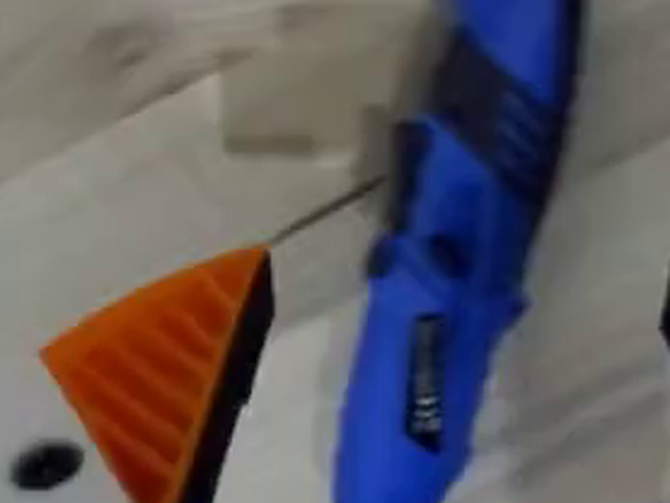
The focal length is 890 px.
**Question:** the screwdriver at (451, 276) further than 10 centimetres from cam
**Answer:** yes

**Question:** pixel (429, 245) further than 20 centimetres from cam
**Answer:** yes

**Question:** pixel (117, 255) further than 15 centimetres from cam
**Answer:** yes

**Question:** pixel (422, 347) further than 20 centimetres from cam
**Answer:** yes

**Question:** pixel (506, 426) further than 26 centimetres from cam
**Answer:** yes

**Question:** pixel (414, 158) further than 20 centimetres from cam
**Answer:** yes

